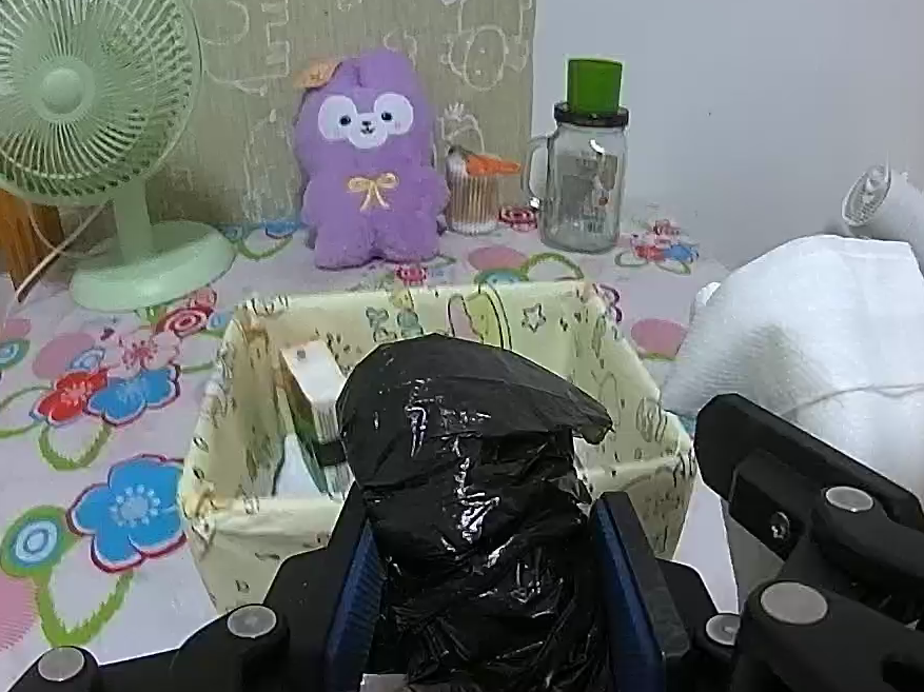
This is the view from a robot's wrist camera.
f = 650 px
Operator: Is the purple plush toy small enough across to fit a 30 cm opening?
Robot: Yes
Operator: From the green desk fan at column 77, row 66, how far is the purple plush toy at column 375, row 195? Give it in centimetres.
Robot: Approximately 28.8 cm
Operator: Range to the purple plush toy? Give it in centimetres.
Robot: Approximately 57.4 cm
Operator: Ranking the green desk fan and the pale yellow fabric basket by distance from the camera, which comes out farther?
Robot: The green desk fan
